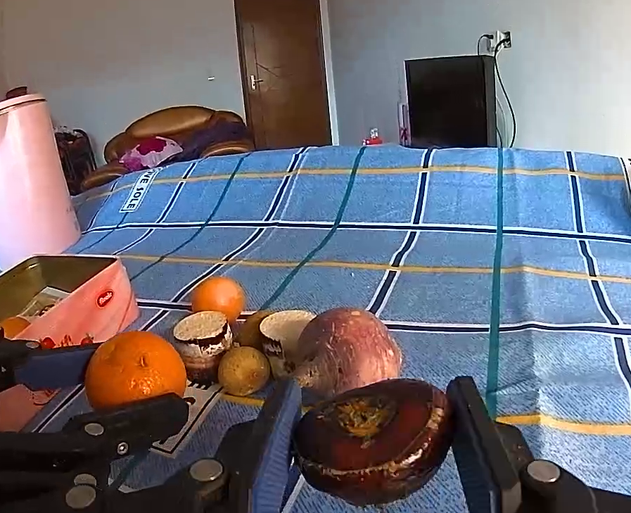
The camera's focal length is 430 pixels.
1. please estimate depth for the surface at (59, 295)
(Unit: cm) Answer in a sentence.
The estimated depth of the surface at (59, 295) from the camera is 36.0 cm.
2. please estimate depth for the surface at (358, 8)
(Unit: cm) Answer in a sentence.
The estimated depth of the surface at (358, 8) from the camera is 314.2 cm.
3. please estimate depth for the surface at (66, 292)
(Unit: cm) Answer in a sentence.
The estimated depth of the surface at (66, 292) from the camera is 36.3 cm.
4. please estimate depth for the surface at (629, 260)
(Unit: cm) Answer in a sentence.
The estimated depth of the surface at (629, 260) from the camera is 28.8 cm.
5. please estimate depth for the surface at (381, 105)
(Unit: cm) Answer in a sentence.
The estimated depth of the surface at (381, 105) from the camera is 310.8 cm.
6. please estimate depth for the surface at (357, 248)
(Unit: cm) Answer in a sentence.
The estimated depth of the surface at (357, 248) from the camera is 37.3 cm.
